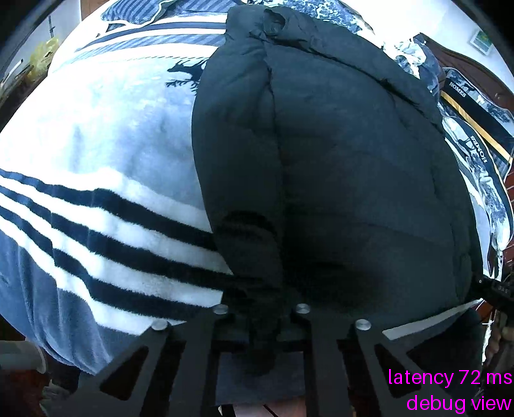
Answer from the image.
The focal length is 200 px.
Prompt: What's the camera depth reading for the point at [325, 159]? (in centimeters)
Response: around 13.3 cm

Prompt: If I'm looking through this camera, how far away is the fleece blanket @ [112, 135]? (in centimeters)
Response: around 12.1 cm

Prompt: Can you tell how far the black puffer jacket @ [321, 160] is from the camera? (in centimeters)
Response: around 13.2 cm

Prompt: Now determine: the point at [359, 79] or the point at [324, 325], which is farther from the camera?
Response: the point at [359, 79]

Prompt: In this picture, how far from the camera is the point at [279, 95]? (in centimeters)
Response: around 15.2 cm

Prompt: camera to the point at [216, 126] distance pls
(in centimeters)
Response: around 12.3 cm

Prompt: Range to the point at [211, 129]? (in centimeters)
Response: around 12.2 cm

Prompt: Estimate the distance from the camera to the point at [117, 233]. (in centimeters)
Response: around 9.3 cm

